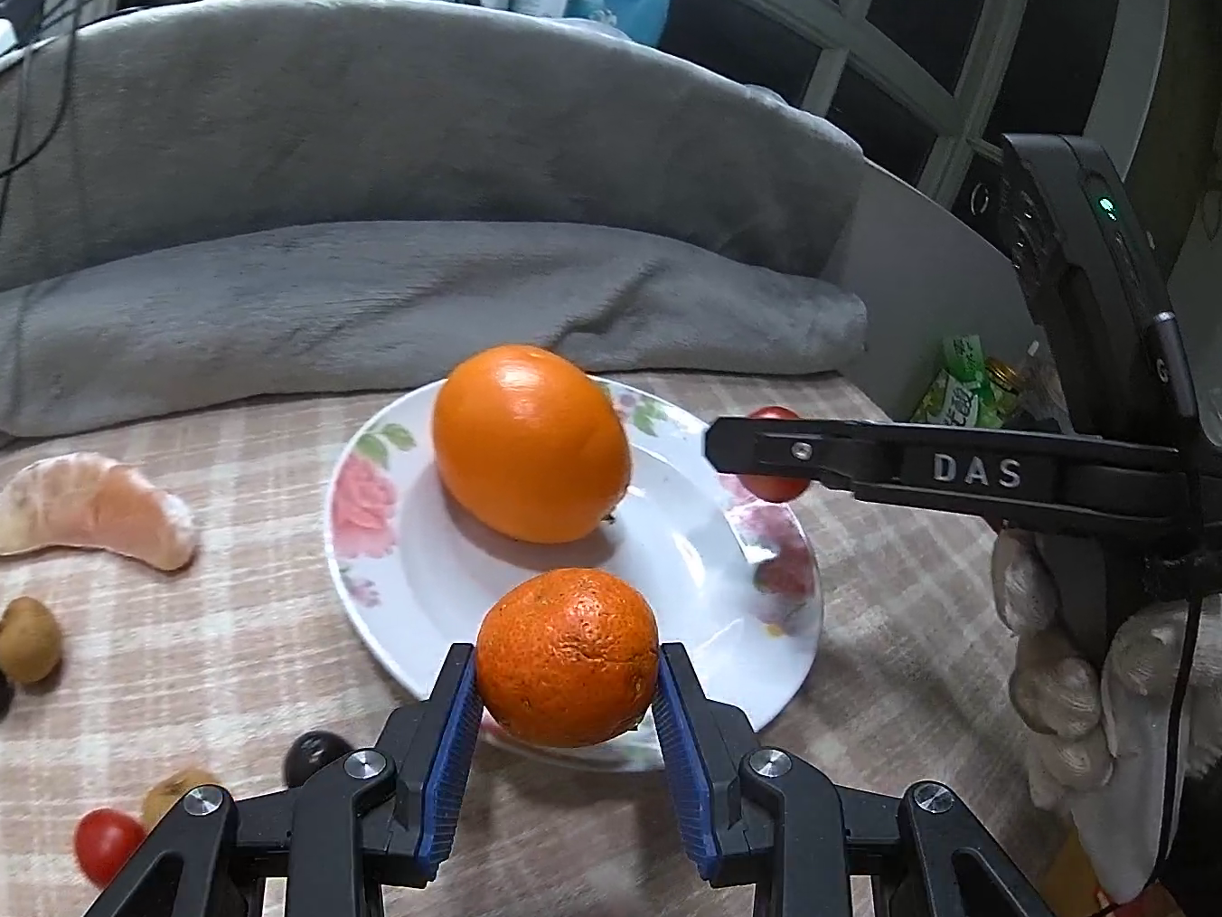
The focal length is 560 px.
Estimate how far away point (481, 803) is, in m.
0.144
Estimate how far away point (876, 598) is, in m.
0.246
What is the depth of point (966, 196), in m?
1.299
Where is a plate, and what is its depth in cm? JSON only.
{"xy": [362, 539], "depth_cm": 16.7}
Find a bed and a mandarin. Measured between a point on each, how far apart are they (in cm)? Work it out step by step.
Bed: at (218, 638), depth ≈ 15.7 cm
Mandarin: at (568, 657), depth ≈ 10.2 cm
Difference across the image ≈ 11.8 cm
Depth difference = 15.7 − 10.2 = 5.5 cm
Total distance = √(difference across the image² + depth difference²) = √(11.8² + 5.5²) = 13.0 cm
